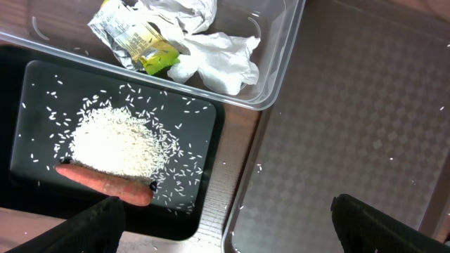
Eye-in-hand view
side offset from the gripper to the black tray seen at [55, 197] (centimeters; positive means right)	-23.2
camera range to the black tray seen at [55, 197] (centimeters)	30.6
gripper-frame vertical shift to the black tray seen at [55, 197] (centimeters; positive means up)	-14.9
